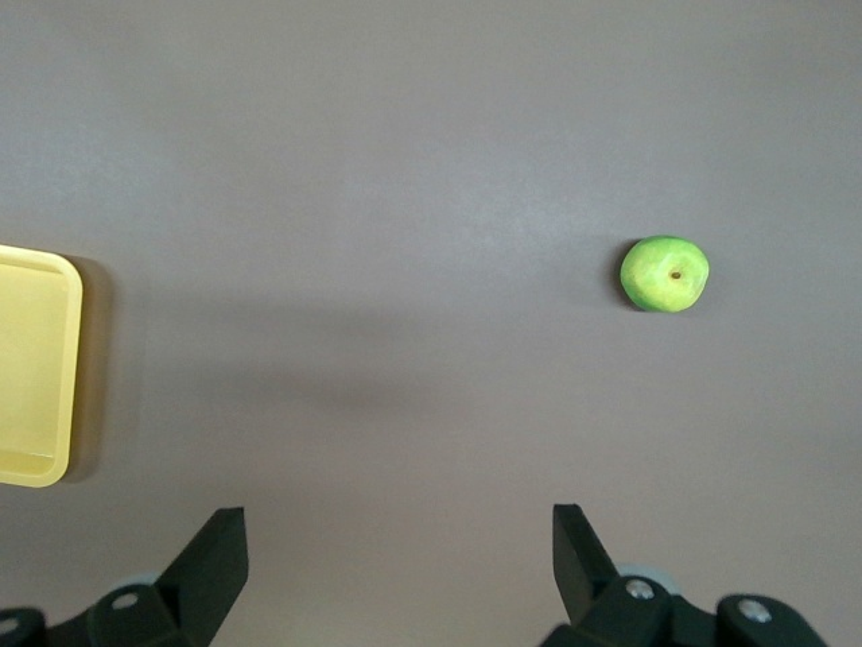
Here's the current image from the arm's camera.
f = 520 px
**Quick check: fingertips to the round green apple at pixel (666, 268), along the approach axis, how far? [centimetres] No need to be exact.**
Roughly 36 centimetres.

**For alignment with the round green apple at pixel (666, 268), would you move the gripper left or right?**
Right.

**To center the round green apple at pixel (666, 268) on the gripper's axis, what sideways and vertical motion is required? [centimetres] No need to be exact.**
Right by 24 centimetres, up by 7 centimetres.

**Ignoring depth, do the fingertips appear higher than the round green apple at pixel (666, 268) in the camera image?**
No.

